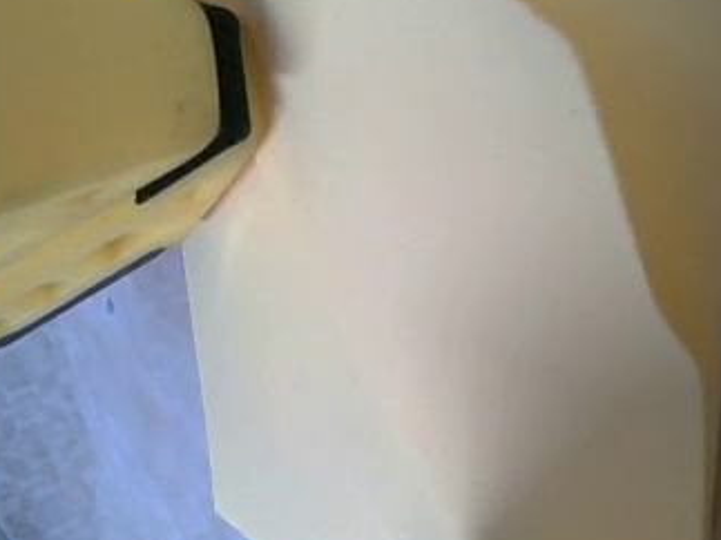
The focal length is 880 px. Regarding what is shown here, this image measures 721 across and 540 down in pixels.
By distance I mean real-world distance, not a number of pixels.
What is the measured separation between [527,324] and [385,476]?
0.036m

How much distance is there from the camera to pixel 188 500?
176 millimetres

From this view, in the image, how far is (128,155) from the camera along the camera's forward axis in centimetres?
8.2

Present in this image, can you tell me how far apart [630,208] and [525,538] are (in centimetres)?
3.7

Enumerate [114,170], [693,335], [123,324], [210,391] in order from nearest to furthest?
[693,335], [114,170], [210,391], [123,324]

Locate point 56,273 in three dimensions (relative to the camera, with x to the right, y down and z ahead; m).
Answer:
(-0.035, 0.001, 0.107)

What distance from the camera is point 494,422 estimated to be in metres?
0.082

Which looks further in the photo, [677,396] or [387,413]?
[387,413]

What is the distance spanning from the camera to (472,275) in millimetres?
79

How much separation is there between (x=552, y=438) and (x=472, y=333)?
0.040 feet

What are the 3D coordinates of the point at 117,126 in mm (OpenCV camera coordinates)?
(-21, -13, 82)

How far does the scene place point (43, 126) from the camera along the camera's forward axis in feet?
0.261

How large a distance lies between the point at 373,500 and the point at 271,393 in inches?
0.95

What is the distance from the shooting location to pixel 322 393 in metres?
0.110

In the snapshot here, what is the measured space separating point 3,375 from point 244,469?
20.2 centimetres

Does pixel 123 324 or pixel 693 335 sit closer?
pixel 693 335

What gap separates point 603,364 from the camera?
0.224 feet

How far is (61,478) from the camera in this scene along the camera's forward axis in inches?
11.06

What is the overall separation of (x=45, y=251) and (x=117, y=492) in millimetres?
142

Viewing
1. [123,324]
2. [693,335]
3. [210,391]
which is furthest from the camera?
[123,324]

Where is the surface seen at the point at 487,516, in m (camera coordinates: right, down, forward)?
(0.013, 0.025, 0.087)

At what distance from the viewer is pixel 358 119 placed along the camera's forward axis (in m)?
0.087

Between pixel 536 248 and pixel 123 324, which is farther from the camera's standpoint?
pixel 123 324
